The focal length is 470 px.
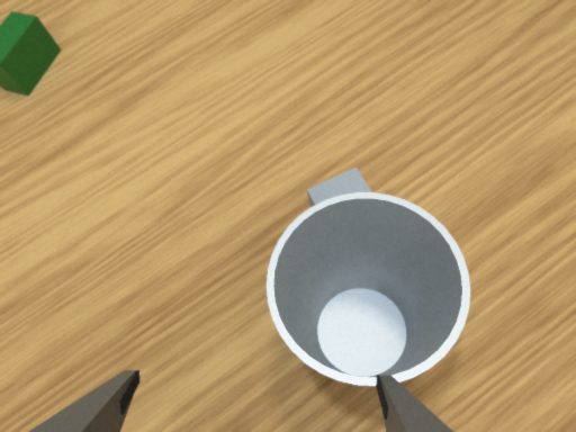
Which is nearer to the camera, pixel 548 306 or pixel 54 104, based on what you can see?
pixel 548 306

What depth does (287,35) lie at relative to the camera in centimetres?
39.4

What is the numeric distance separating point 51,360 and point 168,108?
0.200m

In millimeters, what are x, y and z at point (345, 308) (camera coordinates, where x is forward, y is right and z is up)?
(284, 35, -56)

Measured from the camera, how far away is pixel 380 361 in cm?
26.8

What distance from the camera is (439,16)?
0.383 metres

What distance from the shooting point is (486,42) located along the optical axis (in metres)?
0.365

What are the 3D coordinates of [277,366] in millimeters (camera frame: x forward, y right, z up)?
(278, -6, -88)

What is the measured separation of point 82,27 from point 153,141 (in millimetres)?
156

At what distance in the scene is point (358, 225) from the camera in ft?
0.751

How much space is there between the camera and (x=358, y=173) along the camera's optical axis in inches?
10.97

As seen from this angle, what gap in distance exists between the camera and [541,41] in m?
0.359

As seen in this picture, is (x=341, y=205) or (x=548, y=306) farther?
(x=548, y=306)

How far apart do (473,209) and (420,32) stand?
0.161 metres

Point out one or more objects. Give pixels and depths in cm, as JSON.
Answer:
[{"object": "cup", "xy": [368, 288], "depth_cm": 28.7}, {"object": "block", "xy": [25, 53], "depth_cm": 38.5}]

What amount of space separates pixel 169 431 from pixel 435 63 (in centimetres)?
31.4

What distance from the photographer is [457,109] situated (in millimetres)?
341

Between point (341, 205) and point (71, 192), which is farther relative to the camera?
point (71, 192)
